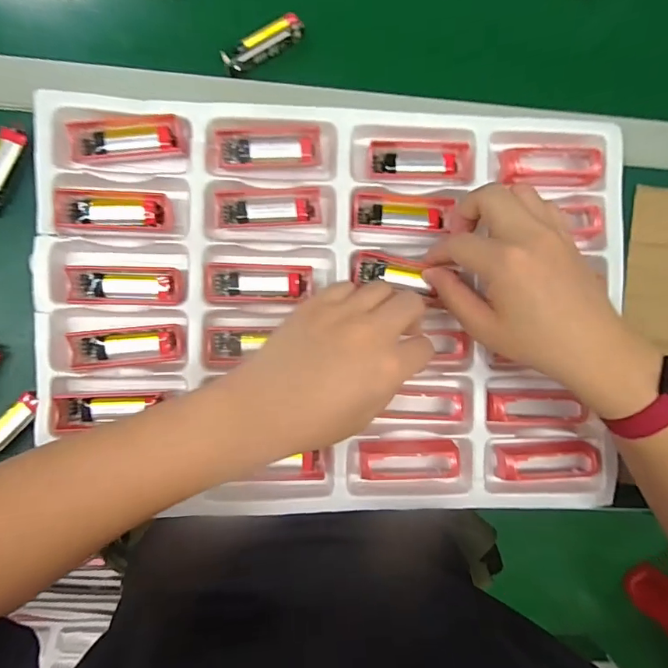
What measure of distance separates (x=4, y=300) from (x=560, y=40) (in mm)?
595

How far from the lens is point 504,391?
0.372 meters

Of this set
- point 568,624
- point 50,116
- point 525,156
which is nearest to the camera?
point 50,116

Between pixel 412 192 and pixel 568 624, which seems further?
pixel 568 624

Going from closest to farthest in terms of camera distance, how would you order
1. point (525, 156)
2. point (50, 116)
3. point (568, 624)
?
point (50, 116)
point (525, 156)
point (568, 624)

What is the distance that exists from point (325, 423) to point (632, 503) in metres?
0.273

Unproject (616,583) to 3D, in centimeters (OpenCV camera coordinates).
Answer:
(77.4, 68.4, 128.7)

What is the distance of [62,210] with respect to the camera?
13.70 inches

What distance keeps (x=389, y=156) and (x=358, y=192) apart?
4.0 cm

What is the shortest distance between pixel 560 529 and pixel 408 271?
136.9cm

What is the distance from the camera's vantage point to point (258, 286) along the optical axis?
0.361m

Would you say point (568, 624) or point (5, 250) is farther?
point (568, 624)

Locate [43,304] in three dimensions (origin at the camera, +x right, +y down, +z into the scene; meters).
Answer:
(-0.214, -0.022, 0.345)

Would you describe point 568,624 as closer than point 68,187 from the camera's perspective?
No

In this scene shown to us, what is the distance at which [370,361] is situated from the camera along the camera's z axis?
0.286 m

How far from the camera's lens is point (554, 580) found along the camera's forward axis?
140.8 cm

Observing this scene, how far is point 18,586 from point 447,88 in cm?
62.1

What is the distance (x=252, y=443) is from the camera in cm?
28.7

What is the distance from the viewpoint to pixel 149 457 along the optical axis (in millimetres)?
284

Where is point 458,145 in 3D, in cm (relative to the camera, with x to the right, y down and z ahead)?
(9.9, -15.0, 37.3)

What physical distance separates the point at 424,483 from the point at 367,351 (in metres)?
0.154

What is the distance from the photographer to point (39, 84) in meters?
0.361

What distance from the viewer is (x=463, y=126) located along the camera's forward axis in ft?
1.226
